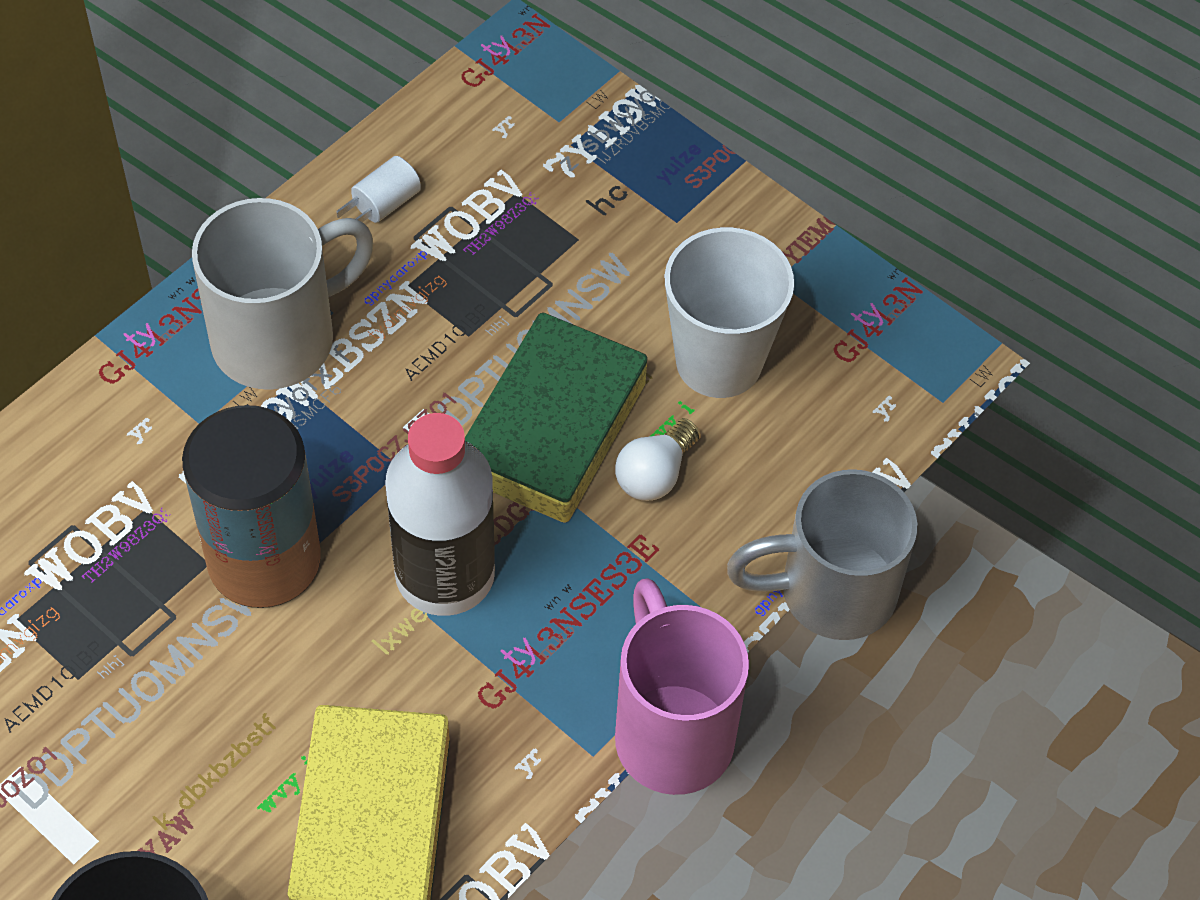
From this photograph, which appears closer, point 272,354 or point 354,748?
point 354,748

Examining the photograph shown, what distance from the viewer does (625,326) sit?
4.832 ft

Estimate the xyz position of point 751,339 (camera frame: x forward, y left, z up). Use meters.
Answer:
(1.379, -0.088, 0.064)

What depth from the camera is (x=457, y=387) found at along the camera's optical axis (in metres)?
1.447

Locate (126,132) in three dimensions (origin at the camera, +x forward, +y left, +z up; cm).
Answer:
(235.9, 47.2, 31.6)

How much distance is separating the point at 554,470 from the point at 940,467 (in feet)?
2.853

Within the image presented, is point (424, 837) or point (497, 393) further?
point (497, 393)

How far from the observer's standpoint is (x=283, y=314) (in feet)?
4.527

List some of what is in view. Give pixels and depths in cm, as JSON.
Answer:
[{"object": "mug", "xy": [845, 537], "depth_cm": 139.2}, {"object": "bottle", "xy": [441, 518], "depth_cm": 127.4}]

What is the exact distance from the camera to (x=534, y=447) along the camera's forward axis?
54.73 inches

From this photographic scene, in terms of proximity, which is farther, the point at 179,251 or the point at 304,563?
the point at 179,251

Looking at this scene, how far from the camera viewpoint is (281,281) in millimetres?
1470

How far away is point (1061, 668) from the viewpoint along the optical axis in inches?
53.50

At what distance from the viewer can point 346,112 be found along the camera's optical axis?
7.807 ft

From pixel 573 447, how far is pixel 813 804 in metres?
0.251

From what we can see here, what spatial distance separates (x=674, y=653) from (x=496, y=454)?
0.170 metres

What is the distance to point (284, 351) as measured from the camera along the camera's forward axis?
4.629 ft

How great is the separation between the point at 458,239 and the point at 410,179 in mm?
48
